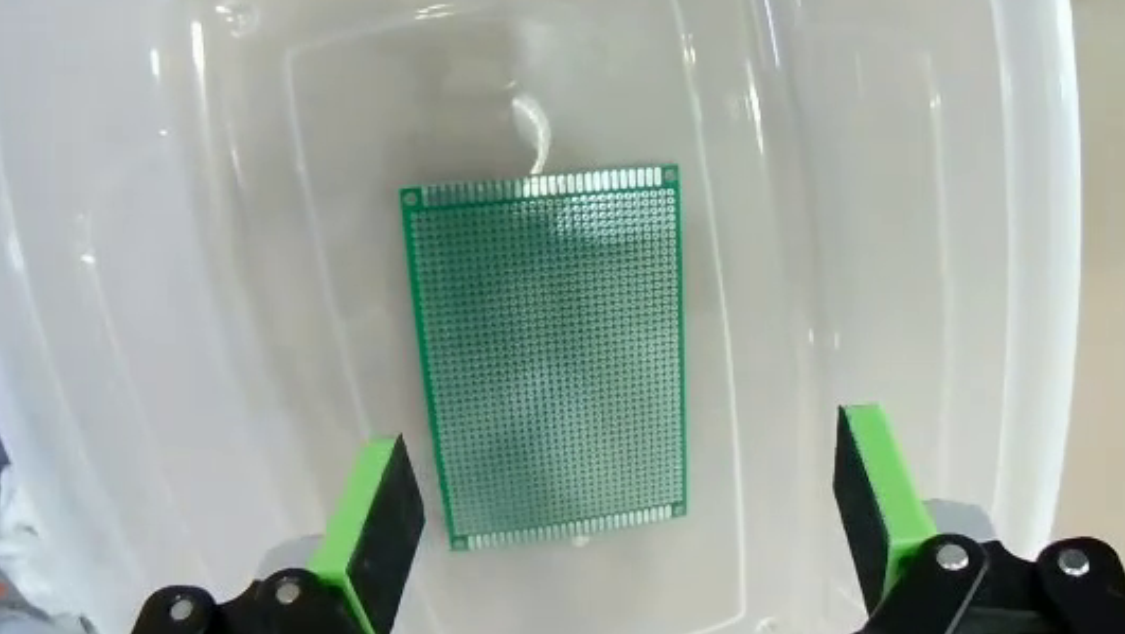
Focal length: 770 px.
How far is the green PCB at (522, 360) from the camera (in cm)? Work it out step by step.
Real size ~ 8.0 cm
Edge pixels: (423, 369), (682, 346)
Apparent size = sqrt((682 - 423)**2 + (369 - 346)**2) = 260 px
Depth = focal length * real size / apparent size = 770 * 8.0 / 260 = 23.7 cm
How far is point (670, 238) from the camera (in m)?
0.23
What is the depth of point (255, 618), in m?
0.10
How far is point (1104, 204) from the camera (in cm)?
26.9
